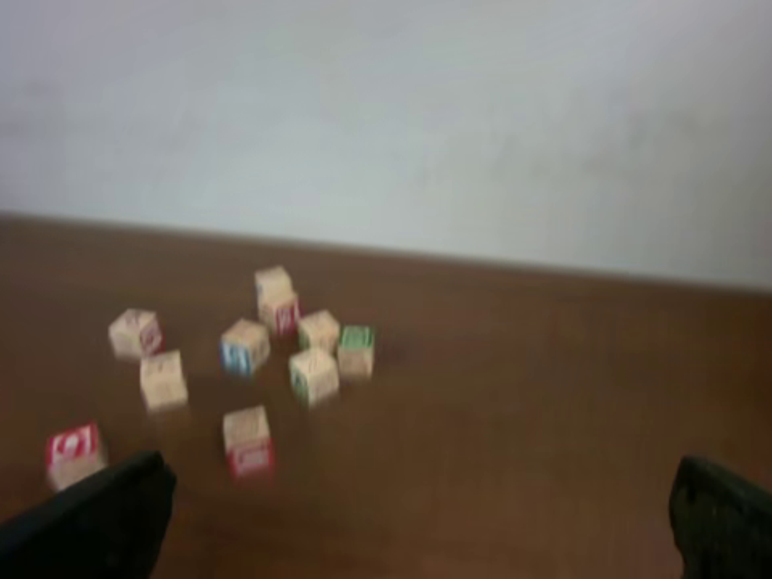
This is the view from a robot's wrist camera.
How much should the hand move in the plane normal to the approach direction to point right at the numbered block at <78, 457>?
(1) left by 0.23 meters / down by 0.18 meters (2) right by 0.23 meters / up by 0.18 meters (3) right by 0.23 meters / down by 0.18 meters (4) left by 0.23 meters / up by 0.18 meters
(1) left by 0.23 meters / down by 0.18 meters
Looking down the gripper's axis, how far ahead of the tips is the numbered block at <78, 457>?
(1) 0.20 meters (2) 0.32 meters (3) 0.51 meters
(1) 0.20 meters
